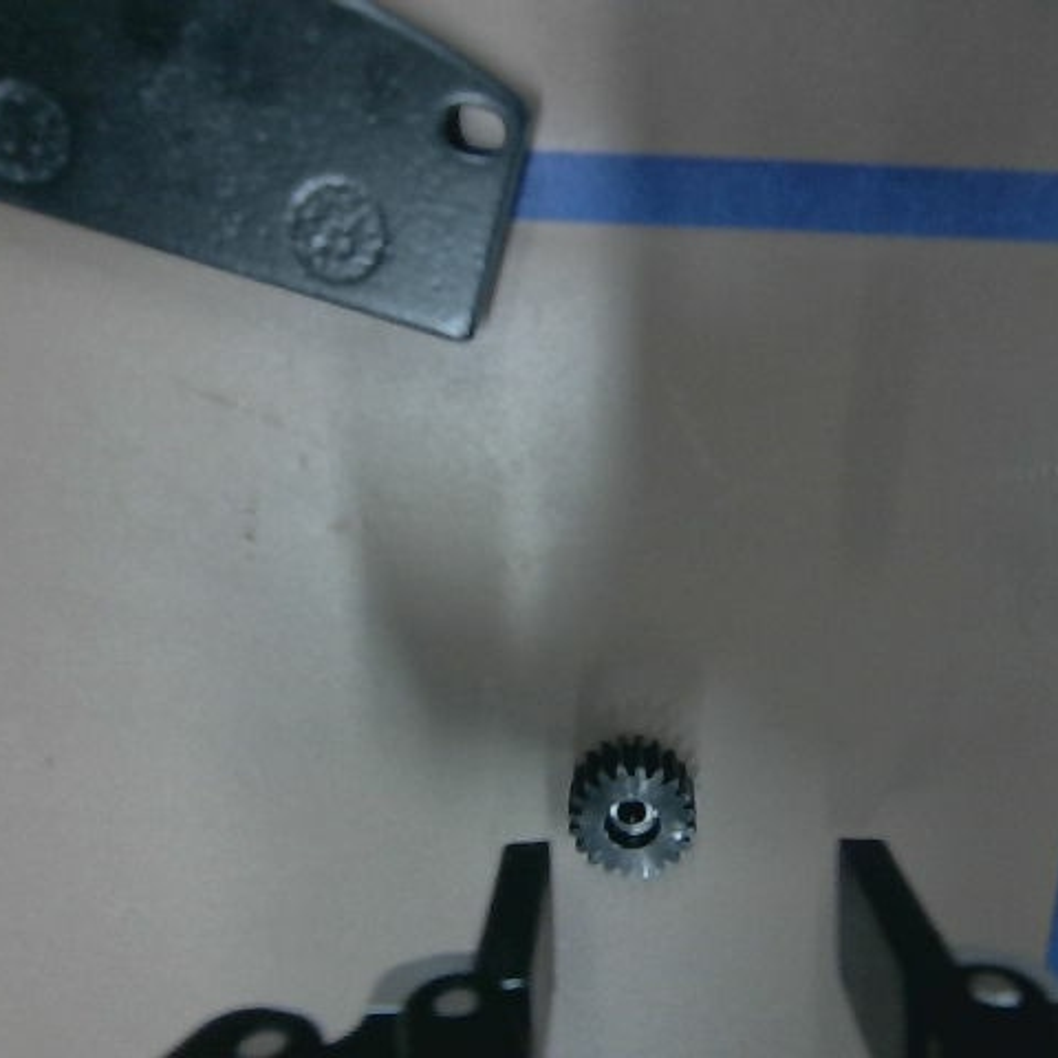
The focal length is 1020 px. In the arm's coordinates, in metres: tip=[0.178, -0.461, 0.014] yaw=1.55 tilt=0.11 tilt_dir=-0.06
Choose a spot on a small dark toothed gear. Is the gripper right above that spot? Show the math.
Small dark toothed gear: pixel (631, 792)
Going straight down, the gripper lands at: (688, 856)
Offset right in the picture ≈ -0.010 m
Offset up in the picture ≈ 0.012 m
Picture right, in the arm's axes = (cos(yaw), sin(yaw)) = (cos(1.55), sin(1.55)) = (0.021, 1.000)
Picture up, in the arm's axes = (-sin(yaw), cos(yaw)) = (-1.000, 0.021)
Move = offset right * picture right + offset up * picture up = -0.010 * (0.021, 1.000) + 0.012 * (-1.000, 0.021) = (-0.012, -0.010) m
Goal = tip + move = (0.178, -0.461) + (-0.012, -0.010) = (0.166, -0.471) m
Distance to move = sqrt((-0.012)^2 + (-0.010)^2) = 0.016 m
Lined up (within 0.02 m)? 0.016 < 0.02, so yes
